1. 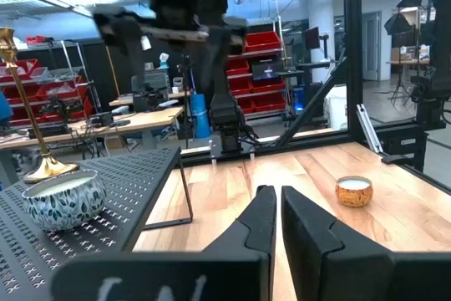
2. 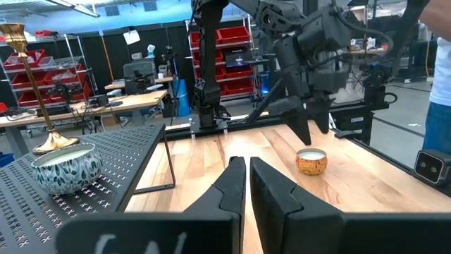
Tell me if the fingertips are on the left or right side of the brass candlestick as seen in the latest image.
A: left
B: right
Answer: B
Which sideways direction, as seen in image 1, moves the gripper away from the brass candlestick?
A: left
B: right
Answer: B
